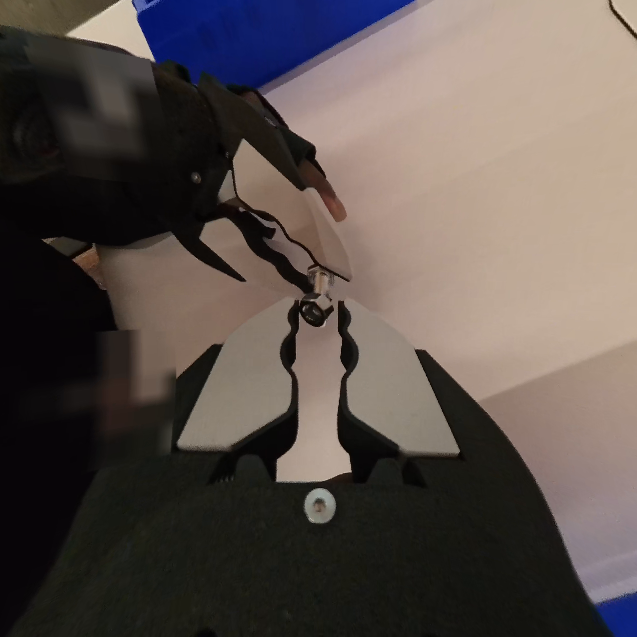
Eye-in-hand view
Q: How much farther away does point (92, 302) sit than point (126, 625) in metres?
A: around 0.240m
